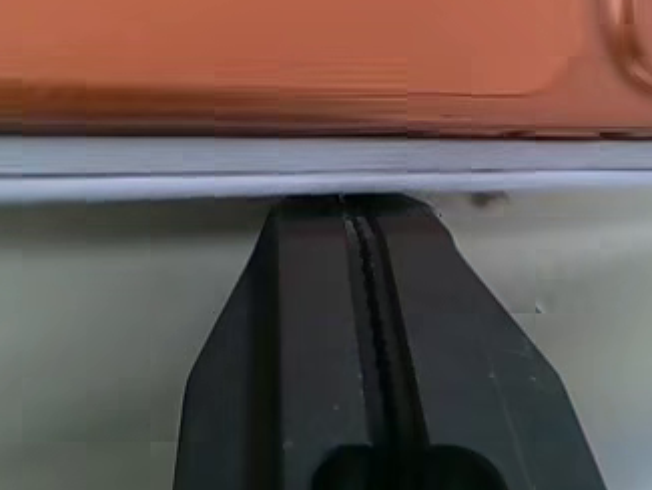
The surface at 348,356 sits 7 centimeters from the camera.
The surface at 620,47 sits 10 centimeters from the camera.
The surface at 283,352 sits 6 centimeters from the camera.
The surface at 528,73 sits 9 centimeters from the camera.
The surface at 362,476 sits 6 centimeters from the camera.
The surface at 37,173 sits 7 centimeters from the camera.
